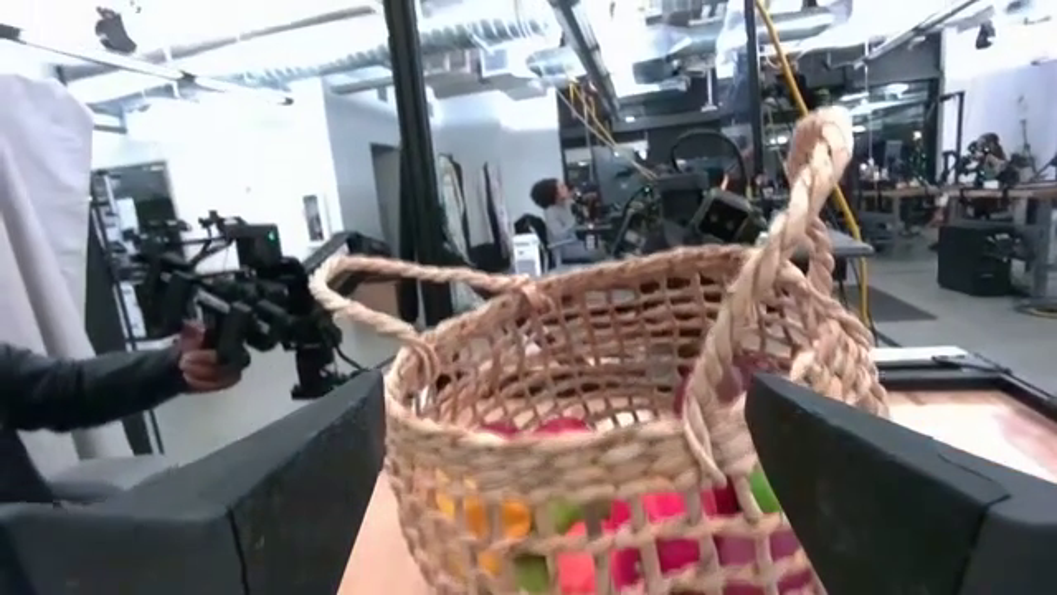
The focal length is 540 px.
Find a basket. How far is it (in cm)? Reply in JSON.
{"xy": [578, 481], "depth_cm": 19.5}
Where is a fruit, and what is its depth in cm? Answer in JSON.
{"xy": [530, 564], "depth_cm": 21.4}
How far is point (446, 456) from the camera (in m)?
0.219
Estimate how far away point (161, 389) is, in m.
0.700
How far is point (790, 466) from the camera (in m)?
0.092
